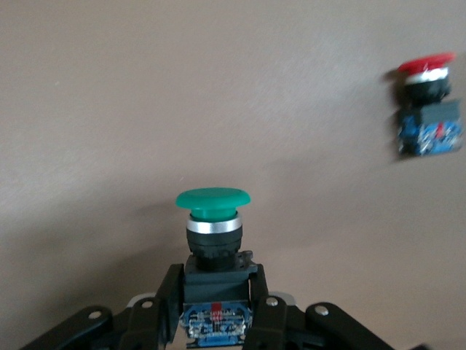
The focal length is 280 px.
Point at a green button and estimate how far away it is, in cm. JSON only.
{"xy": [212, 204], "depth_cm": 13.7}
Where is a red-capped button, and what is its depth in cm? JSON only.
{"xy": [421, 65], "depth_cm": 22.0}
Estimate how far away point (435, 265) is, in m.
0.267
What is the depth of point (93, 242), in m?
0.248
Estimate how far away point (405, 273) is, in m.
0.266
